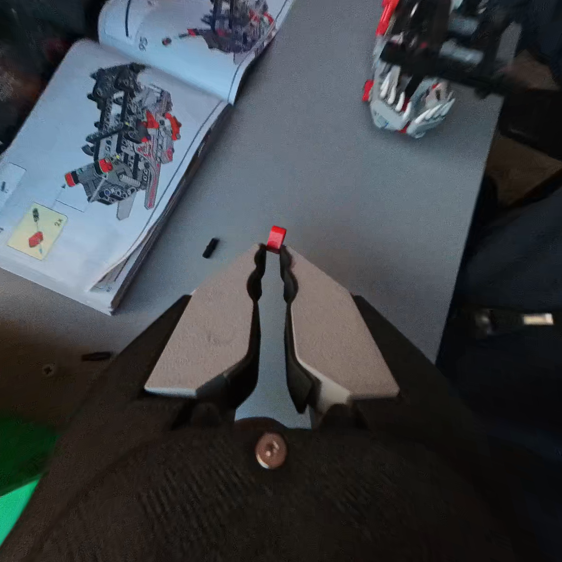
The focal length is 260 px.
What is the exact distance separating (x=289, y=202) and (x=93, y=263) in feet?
0.495

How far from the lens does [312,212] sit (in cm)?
21.3

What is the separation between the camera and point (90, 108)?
18.5cm

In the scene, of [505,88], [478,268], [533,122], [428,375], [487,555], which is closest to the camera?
[487,555]

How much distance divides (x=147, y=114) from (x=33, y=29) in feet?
0.283

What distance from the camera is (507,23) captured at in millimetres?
151

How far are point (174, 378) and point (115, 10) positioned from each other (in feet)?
0.995

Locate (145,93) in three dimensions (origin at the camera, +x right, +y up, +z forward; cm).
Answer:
(-10.7, 14.8, 19.2)

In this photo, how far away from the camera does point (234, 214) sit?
20.3 centimetres

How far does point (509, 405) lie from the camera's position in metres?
0.187

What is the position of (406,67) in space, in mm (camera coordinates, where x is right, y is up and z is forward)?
(73, 126, 149)

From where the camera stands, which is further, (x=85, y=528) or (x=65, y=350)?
(x=65, y=350)

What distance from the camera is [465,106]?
0.838 feet

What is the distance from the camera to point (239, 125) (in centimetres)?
21.7

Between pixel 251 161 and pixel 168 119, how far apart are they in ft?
0.228

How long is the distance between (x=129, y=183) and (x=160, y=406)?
0.178 metres

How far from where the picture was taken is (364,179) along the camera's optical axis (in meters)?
0.225

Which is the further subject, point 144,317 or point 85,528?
point 144,317

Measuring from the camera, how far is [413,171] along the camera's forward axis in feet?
0.767

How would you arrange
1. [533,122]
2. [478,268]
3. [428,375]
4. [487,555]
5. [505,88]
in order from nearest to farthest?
[487,555] → [428,375] → [505,88] → [478,268] → [533,122]

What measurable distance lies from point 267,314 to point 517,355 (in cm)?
17.9

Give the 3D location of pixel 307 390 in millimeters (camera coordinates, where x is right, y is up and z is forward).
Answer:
(7, -30, 72)

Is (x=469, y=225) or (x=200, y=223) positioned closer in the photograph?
(x=200, y=223)
